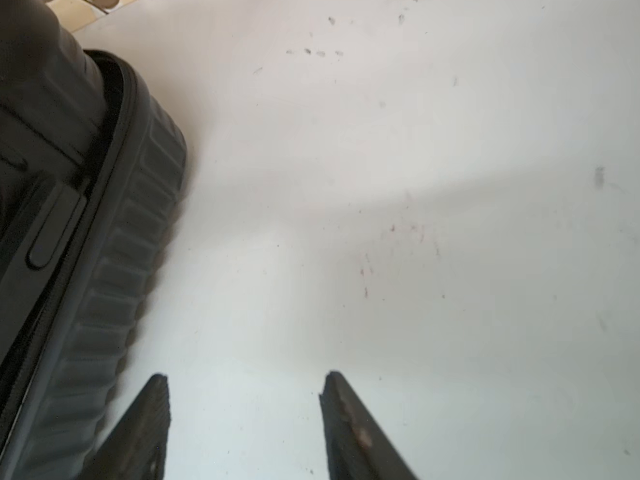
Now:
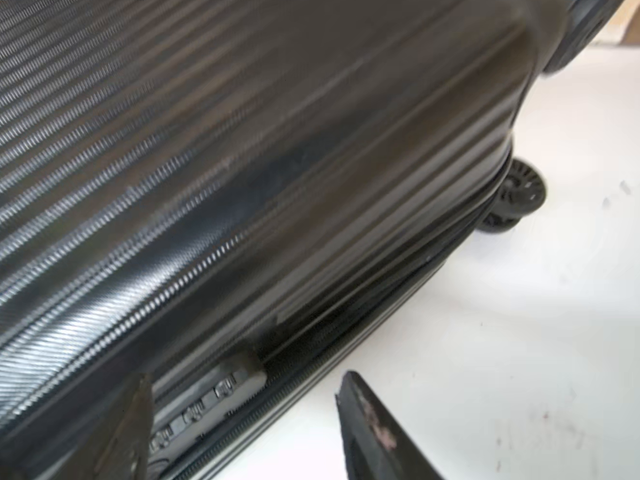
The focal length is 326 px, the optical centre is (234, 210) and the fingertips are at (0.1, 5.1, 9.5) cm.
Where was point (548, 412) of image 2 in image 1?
[394, 225]
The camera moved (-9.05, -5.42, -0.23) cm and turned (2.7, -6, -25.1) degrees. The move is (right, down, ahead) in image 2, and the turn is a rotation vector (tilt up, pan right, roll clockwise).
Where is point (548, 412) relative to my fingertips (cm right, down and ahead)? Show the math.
Same point in image 1: (394, 225)
Lens distortion: small
Without the rotation = (394, 225) rotated by (-2.7, 6, 25.1) degrees = (412, 320)
Shift in x = 412 - 548 = -136 px
Pixels from centre = 412 - 234 = 178 px
Depth = (focal length * move right - pixels from centre * move ahead) / shift = (326 * (-9.05) - 178 * (-0.23)) / (-136) = (-2950.3 - (-40.94)) / (-136) = -2909.36 / (-136) = 21.4 cm
Right of the camera ≈ 20.7 cm
Down from the camera ≈ 12.5 cm
From the fingertips = (right, down, depth) - fingertips = (20.7, 12.5, 21.4) - (0.1, 5.1, 9.5) = (20.6, 7.4, 11.9) cm
Between the fingers? no
